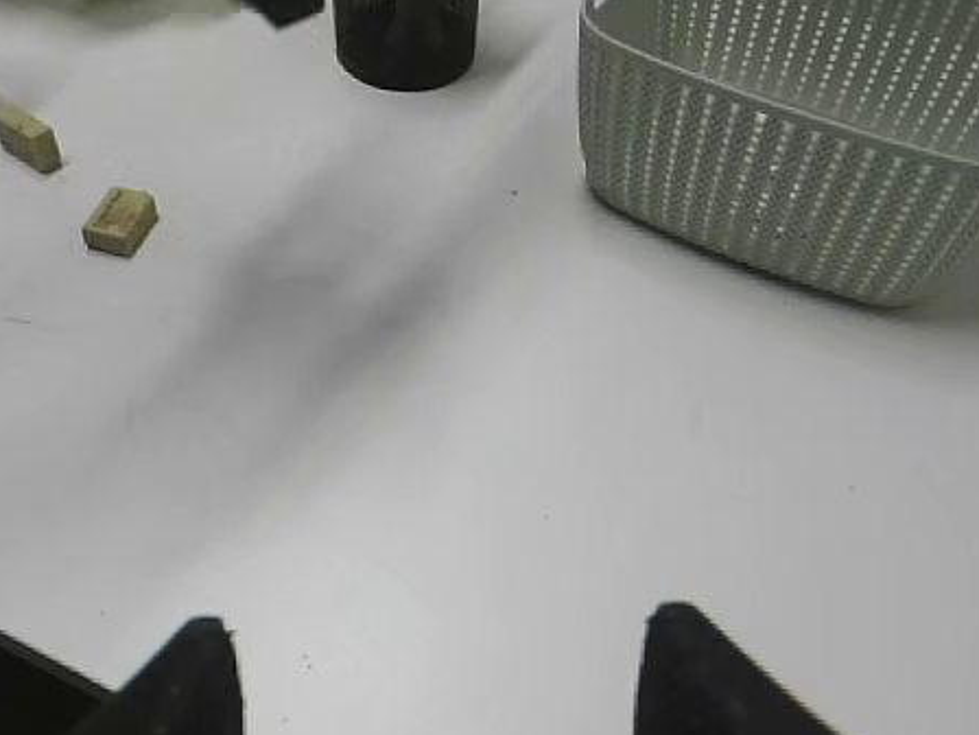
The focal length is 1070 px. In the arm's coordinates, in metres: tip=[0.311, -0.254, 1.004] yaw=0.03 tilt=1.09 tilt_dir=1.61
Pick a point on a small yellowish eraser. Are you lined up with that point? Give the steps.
Small yellowish eraser: pixel (127, 213)
Where the gripper would land, going straight down: below the image
Offset right in the image: about -0.139 m
Offset up in the image: about 0.334 m
Image right, in the arm's axes = (cos(yaw), sin(yaw)) = (cos(0.03), sin(0.03)) = (1.000, 0.030)
Image up, in the arm's axes = (-sin(yaw), cos(yaw)) = (-0.030, 1.000)
Move = offset right * image right + offset up * image up = -0.139 * (1.000, 0.030) + 0.334 * (-0.030, 1.000) = (-0.149, 0.330) m
Target = tip + move = (0.311, -0.254) + (-0.149, 0.330) = (0.162, 0.076) m
Distance to move = sqrt((-0.149)^2 + 0.330^2) = 0.362 m
Lined up (within 0.02 m)? 0.362 >= 0.02, so no
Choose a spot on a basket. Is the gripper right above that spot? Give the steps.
Basket: pixel (831, 132)
Where the gripper would land, going straight down: below the image
Offset right in the image: about 0.153 m
Offset up in the image: about 0.302 m
Image right, in the arm's axes = (cos(yaw), sin(yaw)) = (cos(0.03), sin(0.03)) = (1.000, 0.030)
Image up, in the arm's axes = (-sin(yaw), cos(yaw)) = (-0.030, 1.000)
Move = offset right * image right + offset up * image up = 0.153 * (1.000, 0.030) + 0.302 * (-0.030, 1.000) = (0.144, 0.307) m
Target = tip + move = (0.311, -0.254) + (0.144, 0.307) = (0.455, 0.053) m
Distance to move = sqrt(0.144^2 + 0.307^2) = 0.339 m
Lined up (within 0.02 m)? 0.339 >= 0.02, so no
